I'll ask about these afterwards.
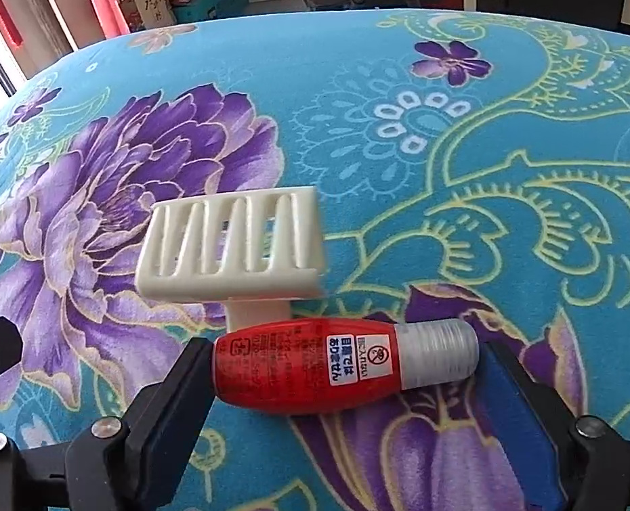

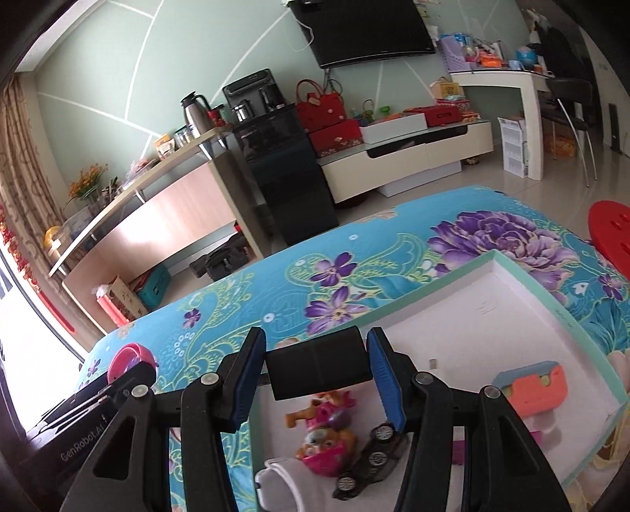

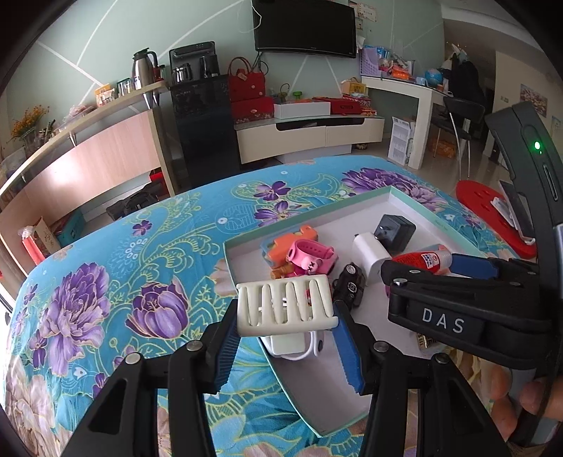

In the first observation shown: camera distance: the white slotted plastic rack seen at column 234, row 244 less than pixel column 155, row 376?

Yes.

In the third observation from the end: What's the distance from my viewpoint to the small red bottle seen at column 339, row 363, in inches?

4 in.

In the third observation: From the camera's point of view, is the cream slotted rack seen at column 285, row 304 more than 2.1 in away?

Yes.

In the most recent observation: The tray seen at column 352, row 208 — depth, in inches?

13 in.

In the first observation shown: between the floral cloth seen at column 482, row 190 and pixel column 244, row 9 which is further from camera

Pixel column 244, row 9.

